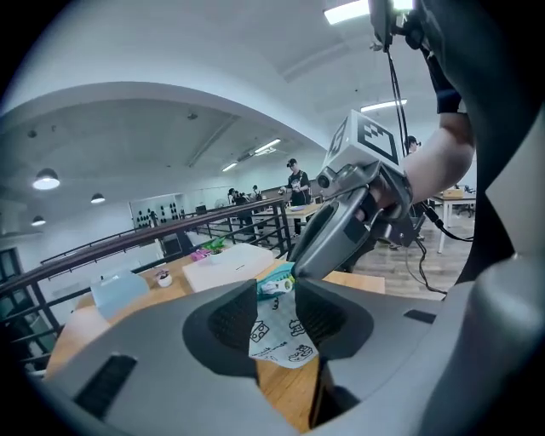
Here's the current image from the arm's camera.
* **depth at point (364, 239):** 10.2 centimetres
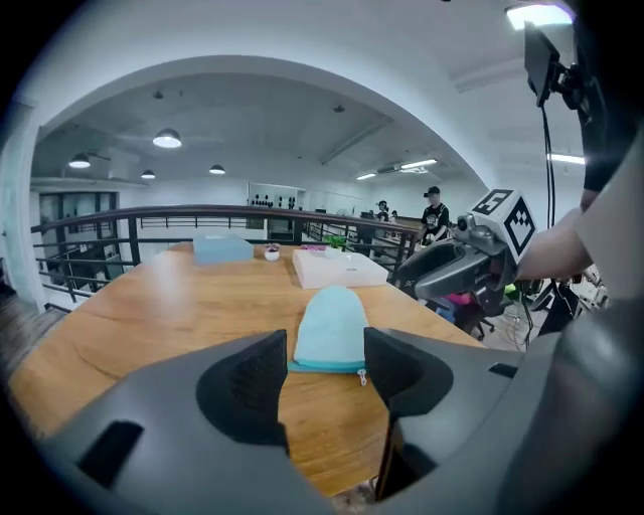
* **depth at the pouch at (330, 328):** 26.9 centimetres
